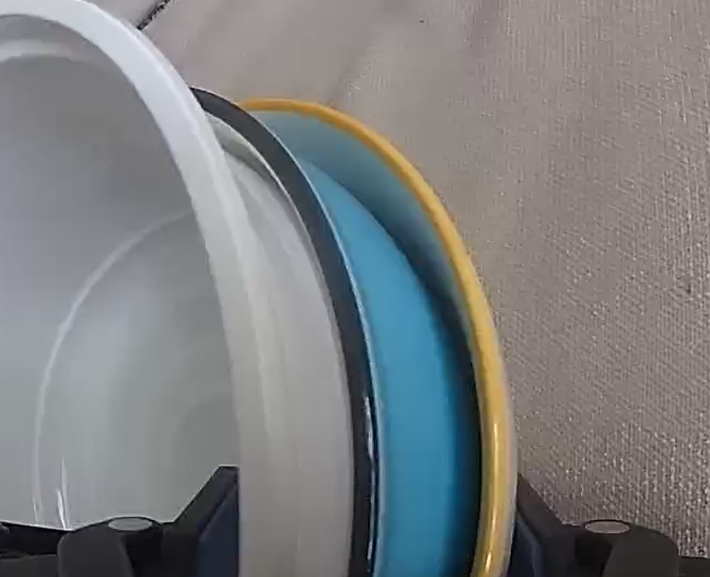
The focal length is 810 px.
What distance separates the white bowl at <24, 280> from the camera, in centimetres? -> It's 15.5 centimetres away.
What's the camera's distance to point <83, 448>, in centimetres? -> Roughly 16.5 centimetres from the viewpoint.
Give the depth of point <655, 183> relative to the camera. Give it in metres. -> The depth is 0.164 metres.
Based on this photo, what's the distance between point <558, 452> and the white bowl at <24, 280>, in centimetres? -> roughly 11.3 centimetres
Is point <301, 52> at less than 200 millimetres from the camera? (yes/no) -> No.
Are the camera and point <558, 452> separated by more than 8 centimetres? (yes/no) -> Yes.
